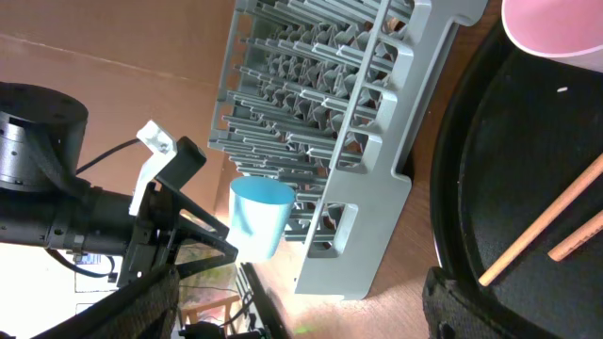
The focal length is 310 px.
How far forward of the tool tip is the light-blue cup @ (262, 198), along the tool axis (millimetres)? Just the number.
192

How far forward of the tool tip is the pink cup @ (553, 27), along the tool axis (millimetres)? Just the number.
101

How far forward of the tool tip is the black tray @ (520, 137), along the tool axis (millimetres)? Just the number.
153

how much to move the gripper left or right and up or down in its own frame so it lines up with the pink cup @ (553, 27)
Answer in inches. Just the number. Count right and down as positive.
[5.1, -2.9]

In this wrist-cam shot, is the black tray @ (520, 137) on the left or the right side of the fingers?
right

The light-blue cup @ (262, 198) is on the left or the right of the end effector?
left

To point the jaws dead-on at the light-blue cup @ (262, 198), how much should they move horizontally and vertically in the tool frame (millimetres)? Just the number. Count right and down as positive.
[-37, 81]

